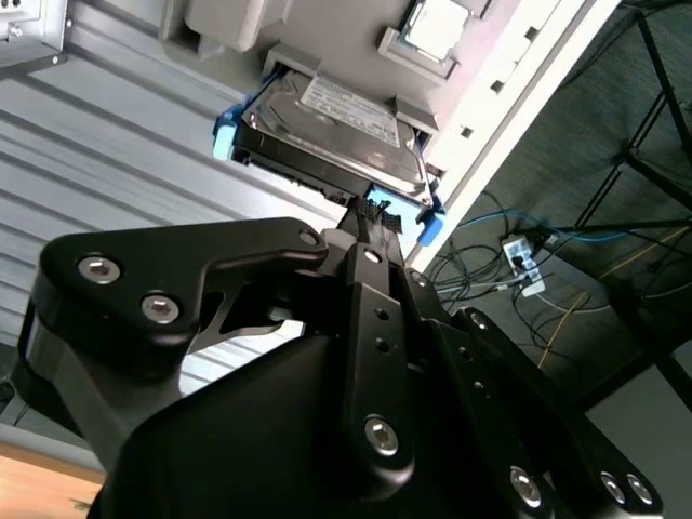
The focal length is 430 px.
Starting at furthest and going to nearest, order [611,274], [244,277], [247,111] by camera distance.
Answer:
[611,274] > [247,111] > [244,277]

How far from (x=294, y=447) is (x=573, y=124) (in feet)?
4.23

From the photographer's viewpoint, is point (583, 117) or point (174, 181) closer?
point (174, 181)

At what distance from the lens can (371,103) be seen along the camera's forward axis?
11.89 inches

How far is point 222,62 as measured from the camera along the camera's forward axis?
0.32 metres

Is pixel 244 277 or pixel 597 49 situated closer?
pixel 244 277

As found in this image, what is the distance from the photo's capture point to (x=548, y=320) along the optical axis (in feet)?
4.84

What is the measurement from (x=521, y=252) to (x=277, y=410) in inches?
54.05

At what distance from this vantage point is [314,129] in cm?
21.1

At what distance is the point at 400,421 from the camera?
69mm

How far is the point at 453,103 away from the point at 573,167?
104.3 centimetres

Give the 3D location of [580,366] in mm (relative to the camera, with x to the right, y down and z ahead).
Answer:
(872, 402, 1570)

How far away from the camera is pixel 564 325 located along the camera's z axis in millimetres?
1473

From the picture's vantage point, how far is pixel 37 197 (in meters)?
0.39

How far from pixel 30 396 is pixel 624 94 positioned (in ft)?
4.40

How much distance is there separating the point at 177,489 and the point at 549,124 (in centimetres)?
128.0

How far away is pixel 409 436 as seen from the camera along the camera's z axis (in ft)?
0.22

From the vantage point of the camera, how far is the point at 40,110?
1.141 feet

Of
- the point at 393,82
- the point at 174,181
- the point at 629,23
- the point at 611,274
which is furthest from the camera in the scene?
the point at 611,274

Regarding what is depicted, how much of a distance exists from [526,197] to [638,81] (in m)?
0.39

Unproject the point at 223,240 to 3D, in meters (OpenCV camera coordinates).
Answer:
(-0.027, -0.004, 0.096)

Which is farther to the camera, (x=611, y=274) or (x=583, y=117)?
(x=611, y=274)

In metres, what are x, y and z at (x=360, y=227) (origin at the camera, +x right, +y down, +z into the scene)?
(0.006, -0.010, 0.151)
